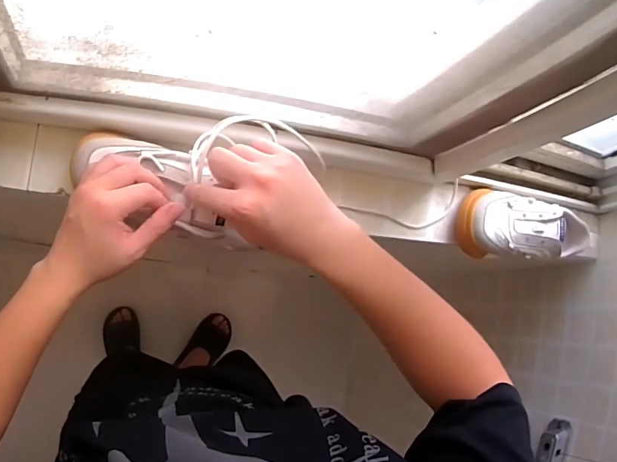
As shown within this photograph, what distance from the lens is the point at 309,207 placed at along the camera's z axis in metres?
0.41

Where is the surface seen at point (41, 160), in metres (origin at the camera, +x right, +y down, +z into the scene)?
(-0.305, -0.080, 0.467)

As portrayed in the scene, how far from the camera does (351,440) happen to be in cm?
39.3

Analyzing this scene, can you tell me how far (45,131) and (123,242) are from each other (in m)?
0.21

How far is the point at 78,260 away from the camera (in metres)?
0.37

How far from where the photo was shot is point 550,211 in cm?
65.4

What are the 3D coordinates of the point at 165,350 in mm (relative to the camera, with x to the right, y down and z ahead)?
(-481, 428, 1536)

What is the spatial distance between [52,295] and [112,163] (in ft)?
0.45

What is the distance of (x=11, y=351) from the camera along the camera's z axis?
34.1 centimetres

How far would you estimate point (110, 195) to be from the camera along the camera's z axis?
1.233 ft

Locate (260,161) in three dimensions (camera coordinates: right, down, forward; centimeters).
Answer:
(-4.2, -6.1, 40.4)

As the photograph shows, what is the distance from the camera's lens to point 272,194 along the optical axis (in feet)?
1.29

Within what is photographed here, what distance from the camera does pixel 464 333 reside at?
421 millimetres

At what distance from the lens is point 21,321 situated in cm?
35.0
